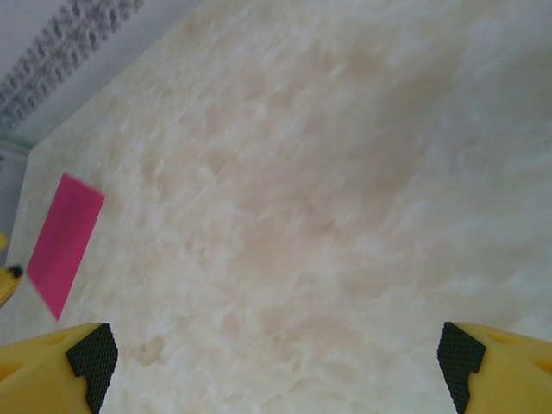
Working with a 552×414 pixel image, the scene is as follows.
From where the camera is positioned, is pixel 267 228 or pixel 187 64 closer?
pixel 267 228

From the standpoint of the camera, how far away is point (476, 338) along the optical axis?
0.08 metres

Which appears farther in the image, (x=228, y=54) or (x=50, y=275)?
(x=50, y=275)

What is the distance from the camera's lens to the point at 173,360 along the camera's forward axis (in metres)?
0.31

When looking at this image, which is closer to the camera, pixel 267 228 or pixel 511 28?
pixel 511 28

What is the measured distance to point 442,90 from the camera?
22.1 cm

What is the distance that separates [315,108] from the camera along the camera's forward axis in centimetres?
28.2

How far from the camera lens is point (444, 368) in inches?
3.60

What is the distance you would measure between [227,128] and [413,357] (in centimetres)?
26.2

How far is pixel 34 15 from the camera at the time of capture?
1.582ft

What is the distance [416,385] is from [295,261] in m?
0.11

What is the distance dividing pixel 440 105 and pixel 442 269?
0.347 ft

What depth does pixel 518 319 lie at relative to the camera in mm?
168

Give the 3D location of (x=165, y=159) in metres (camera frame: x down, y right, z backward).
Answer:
(-0.061, -0.132, -0.403)

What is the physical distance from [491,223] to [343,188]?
9.6 cm

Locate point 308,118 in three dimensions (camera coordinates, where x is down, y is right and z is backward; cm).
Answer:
(-7.7, 2.7, -28.4)

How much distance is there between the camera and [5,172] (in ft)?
2.45
